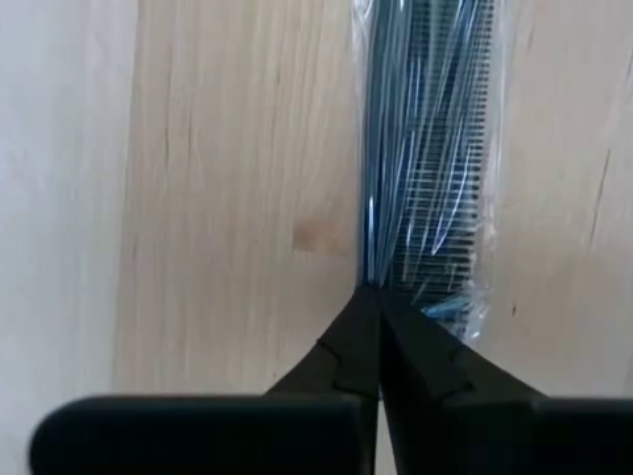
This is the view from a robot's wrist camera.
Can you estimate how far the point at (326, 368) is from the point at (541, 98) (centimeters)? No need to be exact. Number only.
8

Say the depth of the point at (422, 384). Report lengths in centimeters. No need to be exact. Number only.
7

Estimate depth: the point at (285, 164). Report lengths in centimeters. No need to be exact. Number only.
11

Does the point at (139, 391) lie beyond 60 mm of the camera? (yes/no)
Yes.

